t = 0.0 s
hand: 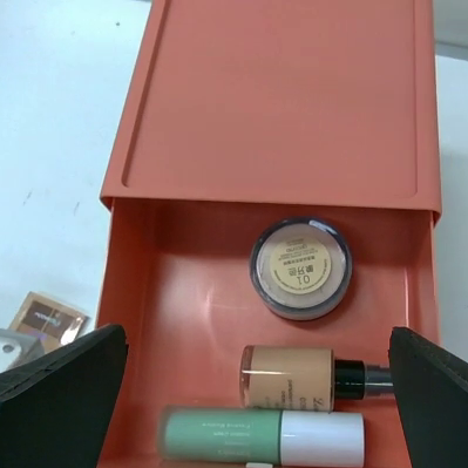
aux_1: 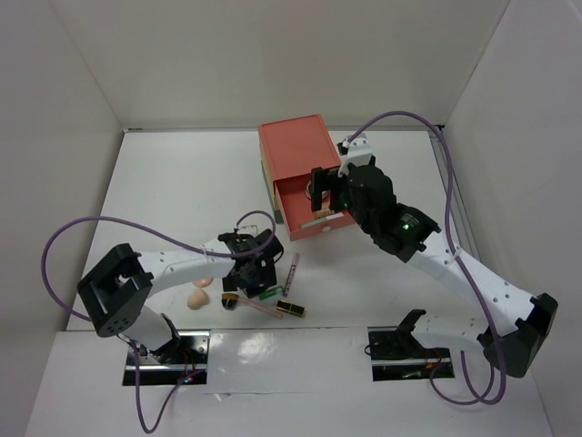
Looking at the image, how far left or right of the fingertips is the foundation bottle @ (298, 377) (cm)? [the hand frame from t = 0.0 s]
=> Right: 1.9 cm
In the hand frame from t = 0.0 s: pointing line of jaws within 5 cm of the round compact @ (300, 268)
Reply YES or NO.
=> NO
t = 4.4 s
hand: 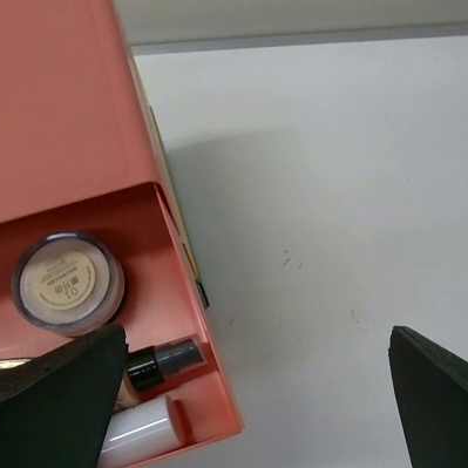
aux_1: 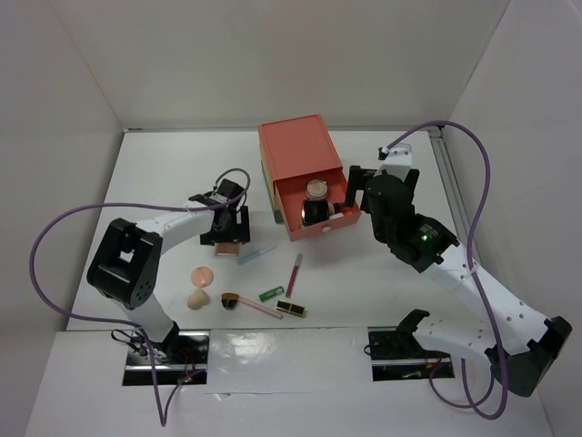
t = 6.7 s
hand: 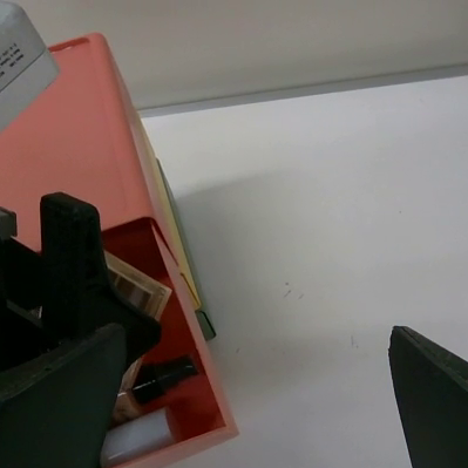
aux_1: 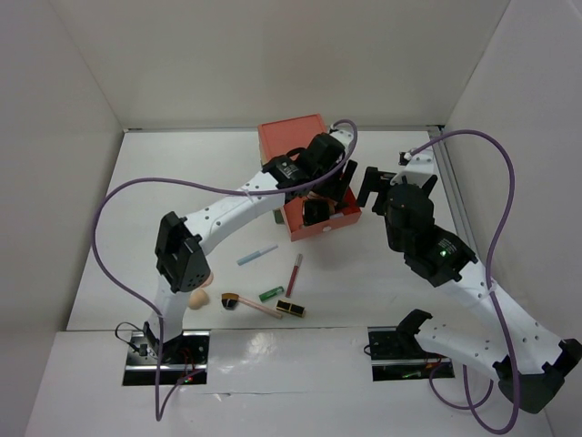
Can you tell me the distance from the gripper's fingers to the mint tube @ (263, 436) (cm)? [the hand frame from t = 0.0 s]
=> 12.2 cm
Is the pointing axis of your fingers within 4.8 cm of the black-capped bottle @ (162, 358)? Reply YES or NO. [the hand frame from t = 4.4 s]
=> NO
